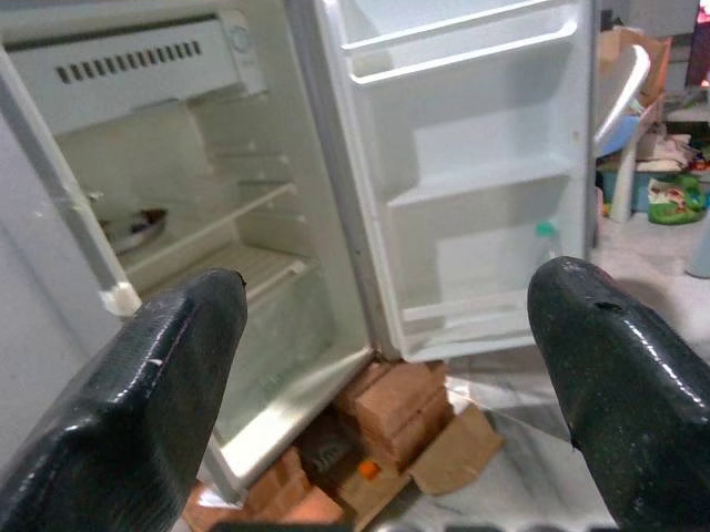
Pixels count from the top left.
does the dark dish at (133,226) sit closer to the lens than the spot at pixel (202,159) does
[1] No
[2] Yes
2
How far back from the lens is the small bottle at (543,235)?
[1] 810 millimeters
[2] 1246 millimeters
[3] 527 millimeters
1
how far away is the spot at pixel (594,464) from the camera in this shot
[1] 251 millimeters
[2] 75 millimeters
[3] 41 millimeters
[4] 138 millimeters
2
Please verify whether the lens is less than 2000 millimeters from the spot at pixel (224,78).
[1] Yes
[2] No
1
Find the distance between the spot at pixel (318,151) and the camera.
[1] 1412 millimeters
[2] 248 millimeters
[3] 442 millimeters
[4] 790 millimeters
4
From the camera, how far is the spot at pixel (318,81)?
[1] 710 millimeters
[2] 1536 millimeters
1
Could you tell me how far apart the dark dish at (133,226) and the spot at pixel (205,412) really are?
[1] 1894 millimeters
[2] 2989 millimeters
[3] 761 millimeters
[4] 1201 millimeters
3
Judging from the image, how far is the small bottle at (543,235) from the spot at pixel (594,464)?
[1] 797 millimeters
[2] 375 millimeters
1
